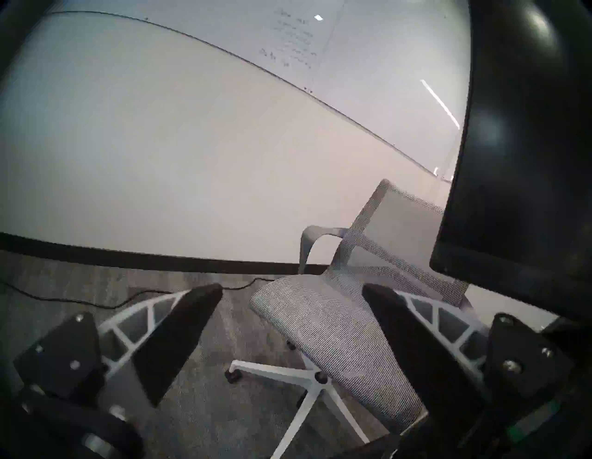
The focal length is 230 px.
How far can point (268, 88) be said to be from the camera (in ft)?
3.675

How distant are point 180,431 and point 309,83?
1704 millimetres

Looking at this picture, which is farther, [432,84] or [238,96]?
[432,84]

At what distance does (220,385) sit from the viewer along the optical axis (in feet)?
2.830

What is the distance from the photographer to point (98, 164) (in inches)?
35.91

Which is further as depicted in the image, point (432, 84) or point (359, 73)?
point (432, 84)

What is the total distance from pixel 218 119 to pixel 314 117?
0.569 metres

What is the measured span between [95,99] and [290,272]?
1.639 m

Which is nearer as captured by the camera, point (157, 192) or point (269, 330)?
point (157, 192)

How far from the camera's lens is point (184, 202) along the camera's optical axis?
119.6 cm

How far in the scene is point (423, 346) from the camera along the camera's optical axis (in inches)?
2.66

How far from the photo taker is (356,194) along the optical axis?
69.62 inches

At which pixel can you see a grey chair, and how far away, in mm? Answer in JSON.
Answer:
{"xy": [335, 321], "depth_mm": 675}

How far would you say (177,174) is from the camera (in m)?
1.114

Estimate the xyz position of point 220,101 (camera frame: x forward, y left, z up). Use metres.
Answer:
(1.048, 0.373, 0.640)

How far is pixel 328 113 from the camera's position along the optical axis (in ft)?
4.411

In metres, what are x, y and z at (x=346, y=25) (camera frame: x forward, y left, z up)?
(1.119, -0.298, 1.194)

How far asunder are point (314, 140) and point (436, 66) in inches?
50.73
